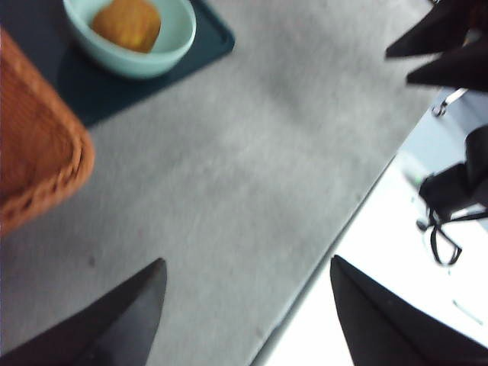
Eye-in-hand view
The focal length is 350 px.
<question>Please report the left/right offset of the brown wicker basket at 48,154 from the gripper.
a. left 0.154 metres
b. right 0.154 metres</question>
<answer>a</answer>
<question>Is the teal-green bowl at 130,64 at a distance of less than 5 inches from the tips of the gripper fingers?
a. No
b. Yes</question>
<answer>a</answer>
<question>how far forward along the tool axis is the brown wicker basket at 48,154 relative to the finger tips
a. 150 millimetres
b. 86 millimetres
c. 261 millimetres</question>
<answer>a</answer>
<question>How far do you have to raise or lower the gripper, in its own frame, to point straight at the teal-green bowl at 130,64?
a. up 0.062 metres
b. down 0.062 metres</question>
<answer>a</answer>
